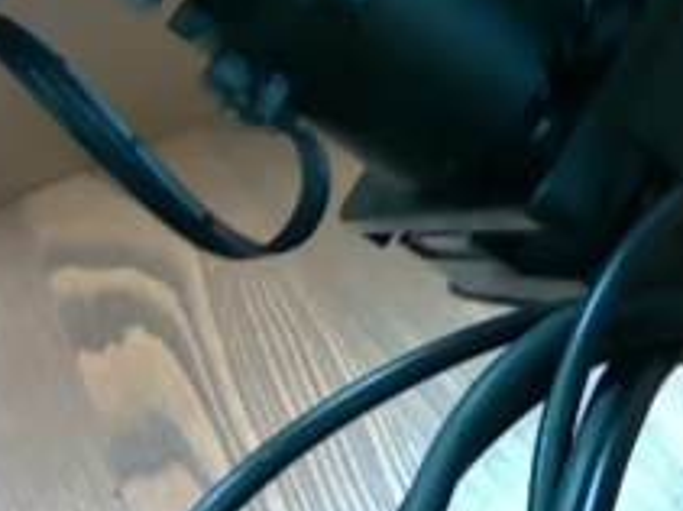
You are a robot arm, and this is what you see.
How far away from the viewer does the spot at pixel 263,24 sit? 7.0 inches
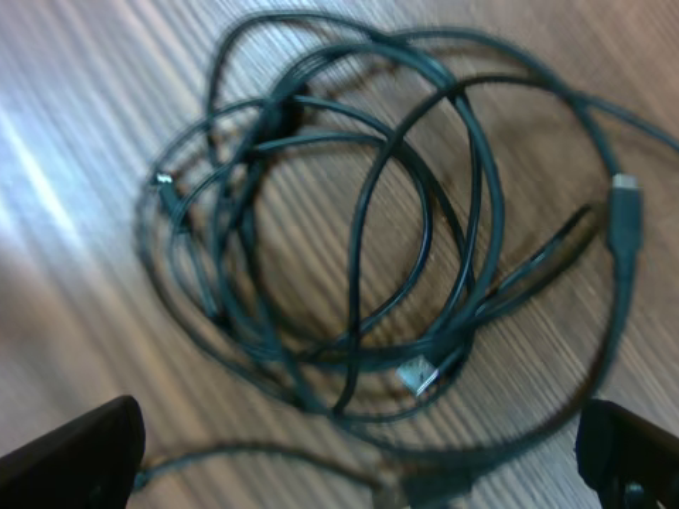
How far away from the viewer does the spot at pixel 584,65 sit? 6.7 inches
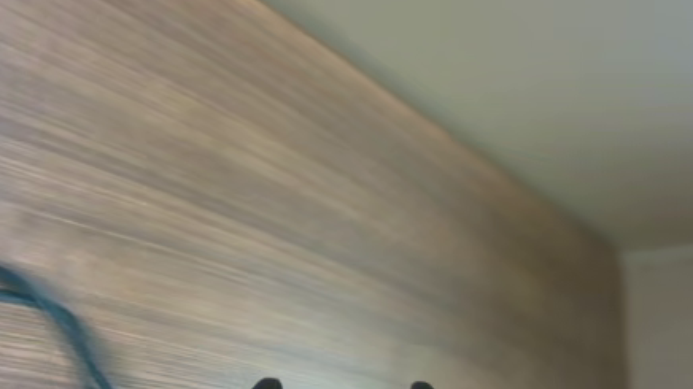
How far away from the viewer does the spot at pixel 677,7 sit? 18.7 inches
